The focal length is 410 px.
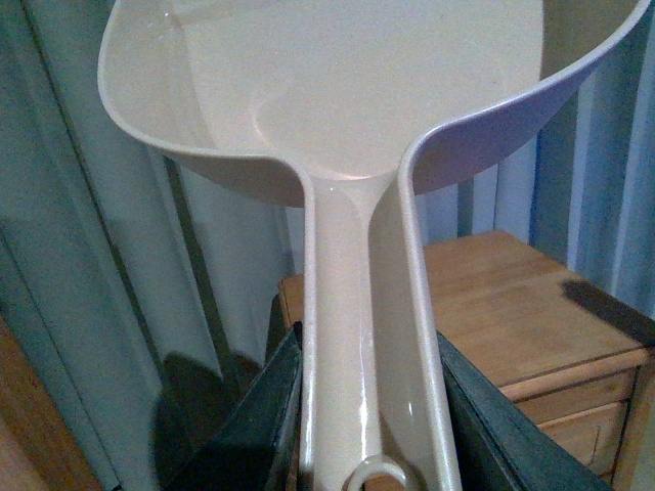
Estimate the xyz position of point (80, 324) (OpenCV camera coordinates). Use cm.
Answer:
(-45.1, 13.6, 74.2)

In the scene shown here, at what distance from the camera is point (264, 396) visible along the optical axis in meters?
0.074

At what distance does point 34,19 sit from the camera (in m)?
0.559

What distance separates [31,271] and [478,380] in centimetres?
79.4

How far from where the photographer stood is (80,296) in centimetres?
72.8

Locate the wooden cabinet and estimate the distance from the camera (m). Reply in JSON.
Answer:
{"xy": [512, 307], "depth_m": 0.618}

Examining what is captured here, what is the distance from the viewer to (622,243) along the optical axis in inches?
35.04

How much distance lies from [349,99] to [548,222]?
84.6cm

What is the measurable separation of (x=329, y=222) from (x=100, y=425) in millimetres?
924

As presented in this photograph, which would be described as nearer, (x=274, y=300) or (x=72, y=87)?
(x=72, y=87)

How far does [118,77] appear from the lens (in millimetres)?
166

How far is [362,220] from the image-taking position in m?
0.115

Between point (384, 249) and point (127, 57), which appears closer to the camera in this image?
point (384, 249)

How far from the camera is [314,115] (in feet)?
0.629

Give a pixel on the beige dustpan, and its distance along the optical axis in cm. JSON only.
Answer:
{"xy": [348, 93], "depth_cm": 19.1}

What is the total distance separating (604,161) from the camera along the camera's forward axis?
2.699ft

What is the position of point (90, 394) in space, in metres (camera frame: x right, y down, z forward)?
(-0.461, 0.281, 0.791)

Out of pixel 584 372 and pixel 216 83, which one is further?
pixel 584 372

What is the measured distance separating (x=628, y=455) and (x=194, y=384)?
762 millimetres
